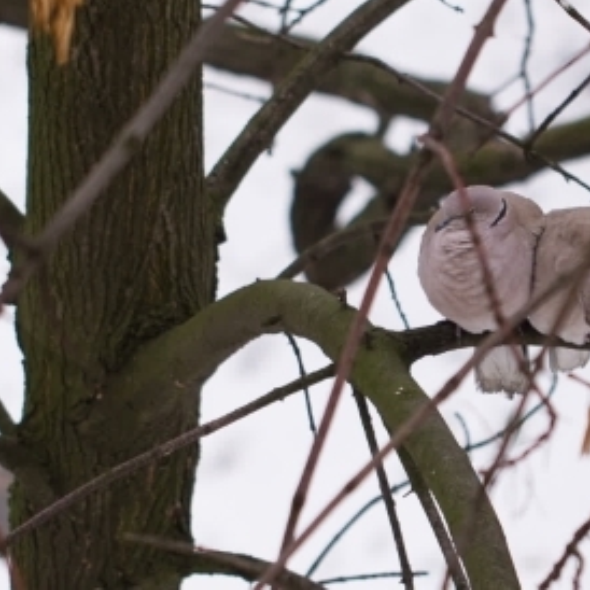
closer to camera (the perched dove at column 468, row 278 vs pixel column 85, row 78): The perched dove at column 468, row 278
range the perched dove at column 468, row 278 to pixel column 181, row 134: 0.62 meters
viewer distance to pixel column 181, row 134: 2.55 meters
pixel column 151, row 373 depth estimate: 2.48 meters
